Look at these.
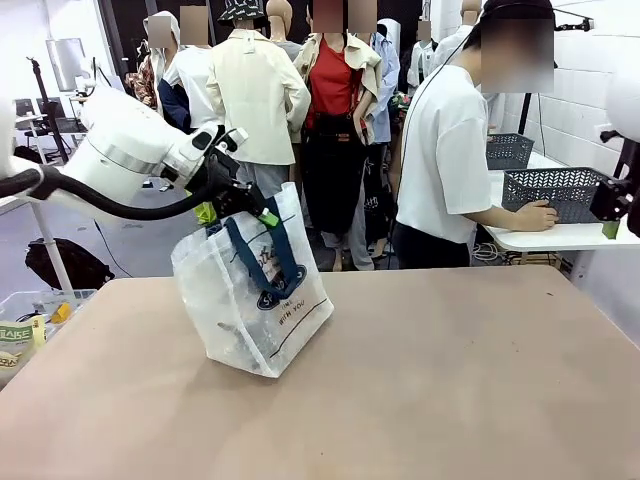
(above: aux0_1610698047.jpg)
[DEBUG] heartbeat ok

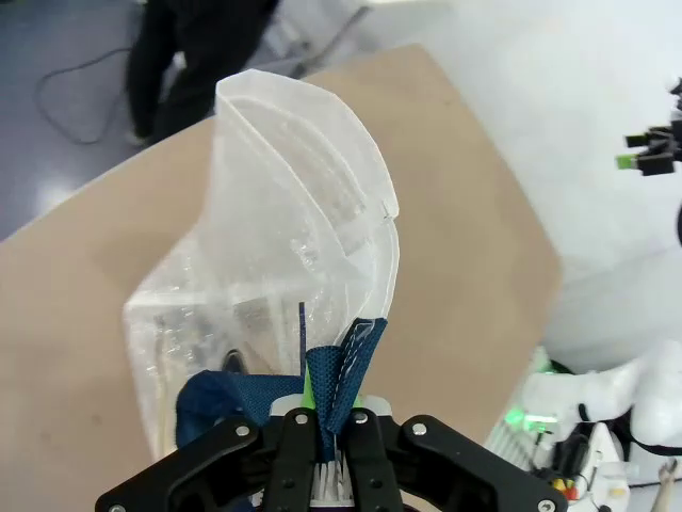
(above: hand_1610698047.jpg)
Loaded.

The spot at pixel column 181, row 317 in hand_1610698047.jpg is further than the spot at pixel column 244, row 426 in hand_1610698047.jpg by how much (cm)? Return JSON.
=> {"answer_cm": 24.1}
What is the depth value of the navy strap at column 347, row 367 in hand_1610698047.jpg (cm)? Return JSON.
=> {"answer_cm": 12.2}
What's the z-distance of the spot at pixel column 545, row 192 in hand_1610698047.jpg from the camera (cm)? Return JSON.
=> {"answer_cm": 114.3}
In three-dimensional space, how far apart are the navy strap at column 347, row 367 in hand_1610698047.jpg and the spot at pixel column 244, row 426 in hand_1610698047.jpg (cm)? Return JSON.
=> {"answer_cm": 3.9}
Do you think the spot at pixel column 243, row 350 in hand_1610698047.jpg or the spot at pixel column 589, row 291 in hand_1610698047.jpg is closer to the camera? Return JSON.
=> {"answer": "spot at pixel column 243, row 350 in hand_1610698047.jpg"}
